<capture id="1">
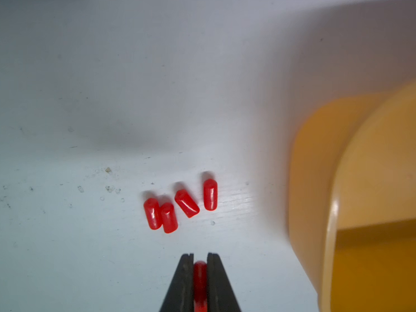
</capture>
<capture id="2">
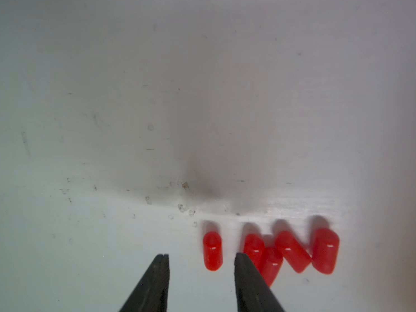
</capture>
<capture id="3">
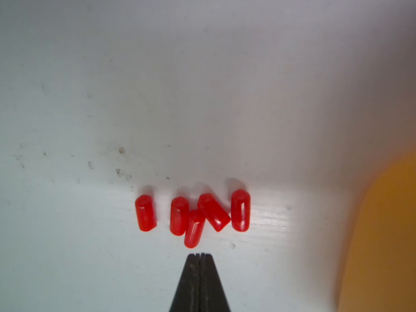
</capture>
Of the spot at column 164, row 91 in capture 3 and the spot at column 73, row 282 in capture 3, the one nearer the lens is the spot at column 164, row 91 in capture 3.
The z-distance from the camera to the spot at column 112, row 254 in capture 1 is 16.5 cm.
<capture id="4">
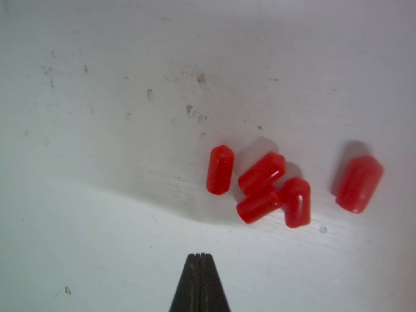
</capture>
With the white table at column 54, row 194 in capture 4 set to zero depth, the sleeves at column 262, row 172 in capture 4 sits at -3.5 cm.
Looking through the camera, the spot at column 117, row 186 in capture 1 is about 14.9 cm away.
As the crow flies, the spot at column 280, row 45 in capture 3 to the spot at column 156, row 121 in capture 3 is 7.9 cm.
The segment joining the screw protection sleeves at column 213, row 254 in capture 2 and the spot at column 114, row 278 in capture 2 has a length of 9.0 cm.
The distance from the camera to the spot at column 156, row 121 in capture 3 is 11.6 cm.
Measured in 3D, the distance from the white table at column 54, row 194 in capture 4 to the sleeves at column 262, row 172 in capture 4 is 13.7 cm.
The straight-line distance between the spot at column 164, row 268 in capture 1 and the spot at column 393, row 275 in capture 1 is 20.5 cm.
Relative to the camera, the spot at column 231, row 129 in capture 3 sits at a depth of 11.1 cm.
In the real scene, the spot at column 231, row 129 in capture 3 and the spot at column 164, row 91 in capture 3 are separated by 4.5 cm, point to point.
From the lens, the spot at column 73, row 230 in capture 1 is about 15.5 cm away.
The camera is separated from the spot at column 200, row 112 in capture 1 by 14.0 cm.
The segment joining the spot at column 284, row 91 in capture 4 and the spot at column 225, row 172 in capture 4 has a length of 4.4 cm.
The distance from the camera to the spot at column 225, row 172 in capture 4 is 9.3 cm.
